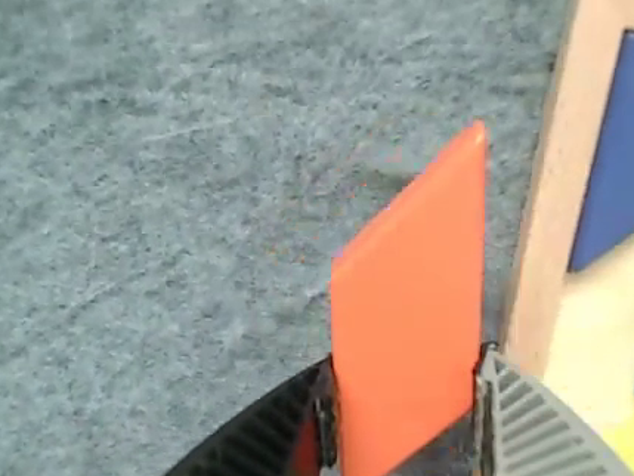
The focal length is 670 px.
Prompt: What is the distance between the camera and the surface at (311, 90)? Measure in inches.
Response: 5 in from the camera.

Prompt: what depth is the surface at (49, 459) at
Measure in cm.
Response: The camera is 16 cm from the surface at (49, 459).

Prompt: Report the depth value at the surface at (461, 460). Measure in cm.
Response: 15 cm, roughly.

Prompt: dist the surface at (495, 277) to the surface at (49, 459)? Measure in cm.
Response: Around 11 cm, point to point.

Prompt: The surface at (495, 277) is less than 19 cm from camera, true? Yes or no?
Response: Yes.

